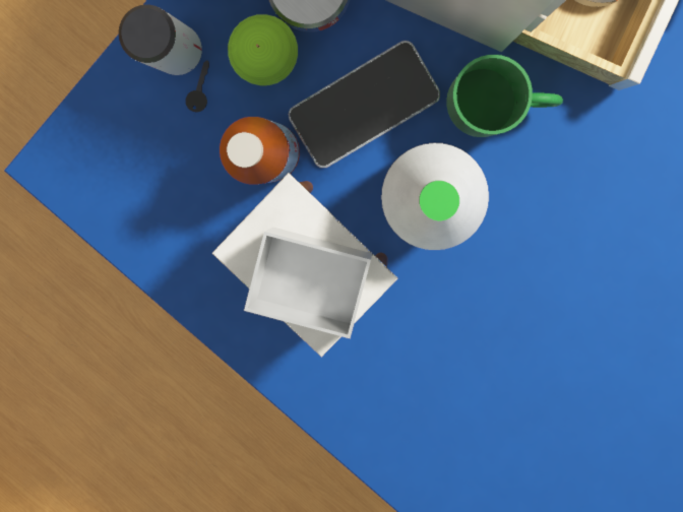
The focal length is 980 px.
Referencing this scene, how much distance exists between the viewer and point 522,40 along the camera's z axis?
38.38 inches

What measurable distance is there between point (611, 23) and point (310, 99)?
32.0cm

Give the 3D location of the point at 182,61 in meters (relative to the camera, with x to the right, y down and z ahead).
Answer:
(-0.157, -0.192, 0.968)

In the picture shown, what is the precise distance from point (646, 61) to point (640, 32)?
34mm

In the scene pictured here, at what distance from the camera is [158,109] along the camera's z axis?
104.0 cm

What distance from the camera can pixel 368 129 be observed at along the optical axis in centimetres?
102.2

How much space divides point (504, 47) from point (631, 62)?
0.414 ft

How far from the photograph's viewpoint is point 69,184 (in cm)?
105.2

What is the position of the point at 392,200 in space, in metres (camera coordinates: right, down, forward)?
(0.042, -0.045, 0.788)

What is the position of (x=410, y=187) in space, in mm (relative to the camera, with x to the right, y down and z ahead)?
(54, -54, 764)

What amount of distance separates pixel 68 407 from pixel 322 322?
1.01 m

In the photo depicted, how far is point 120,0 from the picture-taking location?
1.66 m

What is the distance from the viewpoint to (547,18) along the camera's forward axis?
1.00 m

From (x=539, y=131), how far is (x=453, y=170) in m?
0.29

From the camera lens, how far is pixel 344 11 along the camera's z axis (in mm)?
1006

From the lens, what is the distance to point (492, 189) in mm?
1030

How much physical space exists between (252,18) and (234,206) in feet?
0.65

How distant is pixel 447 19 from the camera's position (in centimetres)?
96.6
